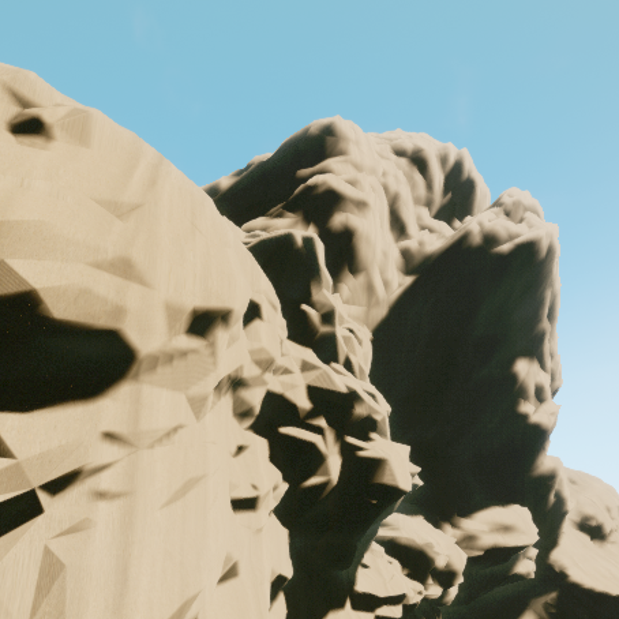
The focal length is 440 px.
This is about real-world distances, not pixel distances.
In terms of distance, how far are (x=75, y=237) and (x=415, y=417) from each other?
86.6 ft

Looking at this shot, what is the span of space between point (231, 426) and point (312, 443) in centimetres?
277

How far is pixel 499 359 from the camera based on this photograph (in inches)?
1229

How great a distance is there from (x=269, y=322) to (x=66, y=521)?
8.73 m

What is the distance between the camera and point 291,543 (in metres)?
12.5

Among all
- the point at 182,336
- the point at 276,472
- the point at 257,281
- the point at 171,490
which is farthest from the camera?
the point at 257,281

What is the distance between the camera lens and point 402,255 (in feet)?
92.6

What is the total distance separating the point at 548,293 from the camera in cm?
3332

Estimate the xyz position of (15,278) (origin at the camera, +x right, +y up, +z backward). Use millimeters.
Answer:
(-3372, 342, -4876)

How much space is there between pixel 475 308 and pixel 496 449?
10.5 metres

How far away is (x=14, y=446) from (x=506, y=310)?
31.1 m

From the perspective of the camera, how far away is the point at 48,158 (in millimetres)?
7106

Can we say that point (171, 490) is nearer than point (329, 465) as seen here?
Yes

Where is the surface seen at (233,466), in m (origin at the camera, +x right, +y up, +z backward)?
(-1.81, -3.78, -10.01)

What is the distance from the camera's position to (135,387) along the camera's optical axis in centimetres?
628

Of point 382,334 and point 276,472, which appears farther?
point 382,334

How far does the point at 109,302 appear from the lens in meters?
5.58

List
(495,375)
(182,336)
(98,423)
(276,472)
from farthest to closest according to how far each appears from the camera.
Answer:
1. (495,375)
2. (276,472)
3. (182,336)
4. (98,423)

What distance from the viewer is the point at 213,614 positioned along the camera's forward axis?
7095 millimetres

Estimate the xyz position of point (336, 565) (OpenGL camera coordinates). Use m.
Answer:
(0.91, -8.73, -14.10)

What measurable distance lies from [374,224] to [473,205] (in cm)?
1523

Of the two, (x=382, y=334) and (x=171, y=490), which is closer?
(x=171, y=490)

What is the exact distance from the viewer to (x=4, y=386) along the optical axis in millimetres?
4885
